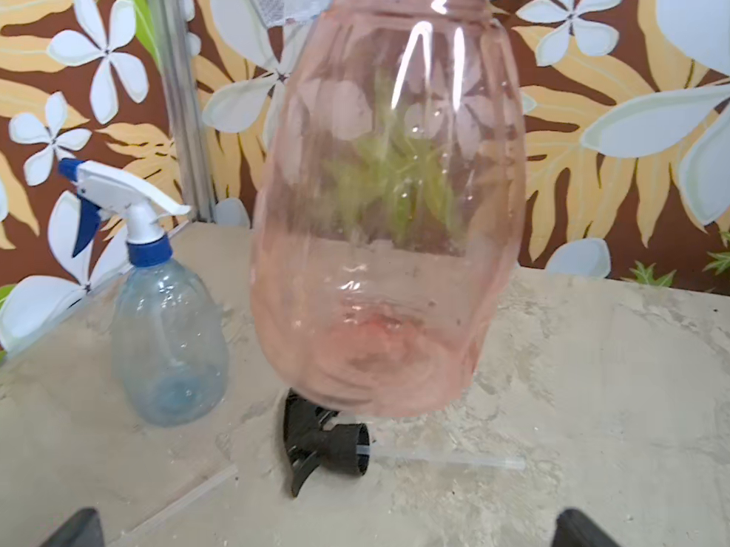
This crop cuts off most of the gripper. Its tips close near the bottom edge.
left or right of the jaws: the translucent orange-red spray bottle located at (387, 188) Right.
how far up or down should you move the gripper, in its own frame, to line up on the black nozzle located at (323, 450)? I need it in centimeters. 18.1 cm down.
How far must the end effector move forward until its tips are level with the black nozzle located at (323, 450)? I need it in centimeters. Around 19.1 cm.
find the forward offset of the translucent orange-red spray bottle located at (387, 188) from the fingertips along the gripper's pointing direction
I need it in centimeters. Around 6.3 cm.
